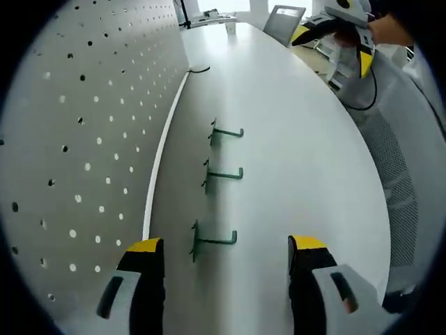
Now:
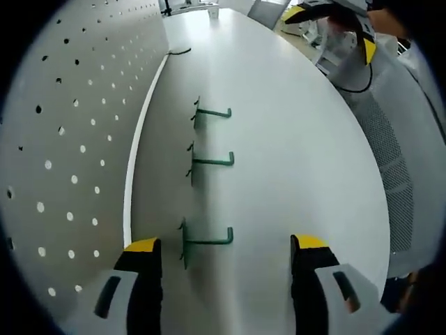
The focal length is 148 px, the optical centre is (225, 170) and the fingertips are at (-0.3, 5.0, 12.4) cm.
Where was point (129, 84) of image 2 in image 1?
[154, 102]
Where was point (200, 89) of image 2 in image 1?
[217, 108]
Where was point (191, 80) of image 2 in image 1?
[209, 99]
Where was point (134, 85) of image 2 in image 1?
[159, 103]
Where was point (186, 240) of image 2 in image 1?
[197, 238]
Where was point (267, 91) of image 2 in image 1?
[278, 110]
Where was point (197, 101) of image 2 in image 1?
[214, 122]
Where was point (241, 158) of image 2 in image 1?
[251, 172]
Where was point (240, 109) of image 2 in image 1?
[253, 127]
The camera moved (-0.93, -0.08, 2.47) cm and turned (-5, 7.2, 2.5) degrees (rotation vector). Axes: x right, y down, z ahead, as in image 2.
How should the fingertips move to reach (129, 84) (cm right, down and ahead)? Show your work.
Match in image 1: (154, 102)
Lens distortion: too large to triangulate
Estimated depth ≈ 13.0 cm
Right of the camera ≈ -11.7 cm
Down from the camera ≈ -10.6 cm
From the fingertips = (right, down, depth) - fingertips = (-11.7, -10.6, 13.0) - (-0.3, 5.0, 12.4) = (-11.4, -15.6, 0.6) cm
Between the fingers? no
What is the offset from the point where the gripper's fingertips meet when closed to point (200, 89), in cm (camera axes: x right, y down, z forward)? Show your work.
Match in image 1: (217, 108)
Lens distortion: too large to triangulate
Estimated depth ≈ 19.1 cm
Right of the camera ≈ -3.6 cm
Down from the camera ≈ -11.8 cm
From the fingertips = (right, down, depth) - fingertips = (-3.6, -11.8, 19.1) - (-0.3, 5.0, 12.4) = (-3.3, -16.8, 6.7) cm
Between the fingers? no
